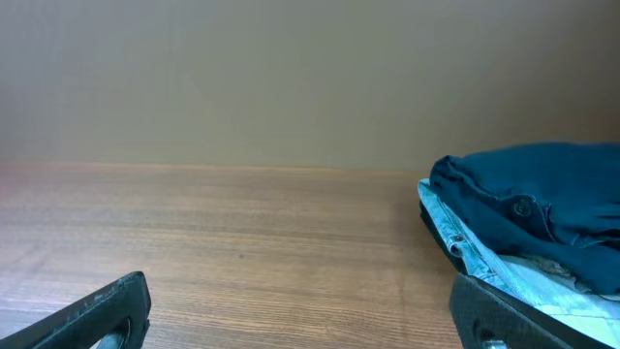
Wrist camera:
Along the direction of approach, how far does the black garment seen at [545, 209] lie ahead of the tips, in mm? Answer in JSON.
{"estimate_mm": 161}
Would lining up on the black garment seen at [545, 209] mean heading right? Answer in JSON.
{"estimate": true}
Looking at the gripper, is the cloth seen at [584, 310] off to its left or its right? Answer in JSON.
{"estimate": "right"}
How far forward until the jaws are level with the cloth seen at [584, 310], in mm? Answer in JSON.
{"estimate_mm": 103}
